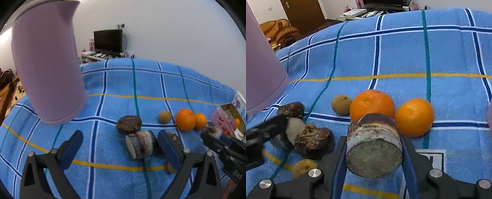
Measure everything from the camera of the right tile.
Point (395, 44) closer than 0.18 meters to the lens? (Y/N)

N

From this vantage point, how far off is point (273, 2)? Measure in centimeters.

308.3 centimeters

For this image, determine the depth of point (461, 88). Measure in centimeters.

18.5 centimeters

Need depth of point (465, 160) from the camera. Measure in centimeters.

12.3 centimeters

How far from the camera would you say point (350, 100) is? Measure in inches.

8.0 inches

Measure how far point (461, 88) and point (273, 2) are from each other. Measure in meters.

4.454 meters

